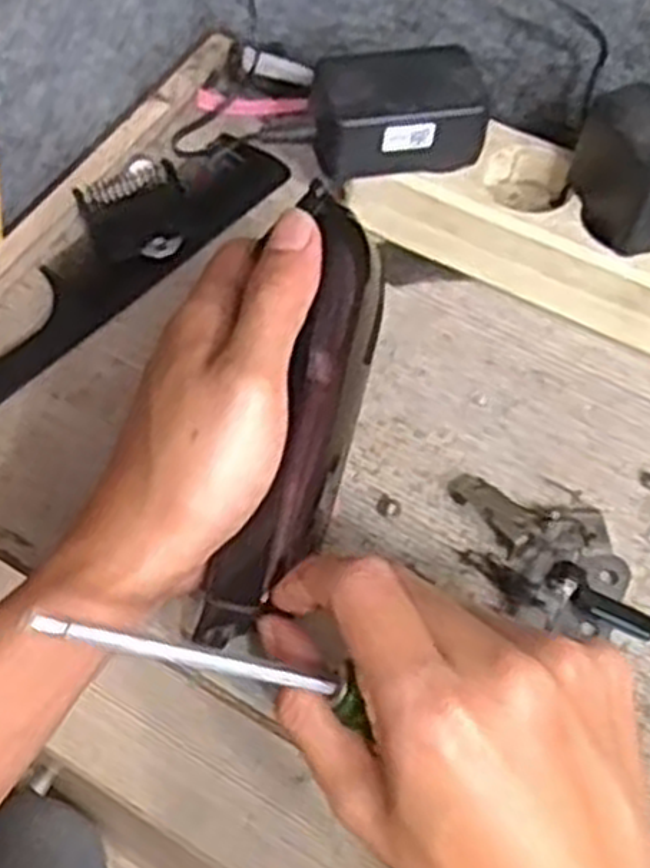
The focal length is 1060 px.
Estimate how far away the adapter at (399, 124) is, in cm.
44.9
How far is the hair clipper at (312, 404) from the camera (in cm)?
37.8
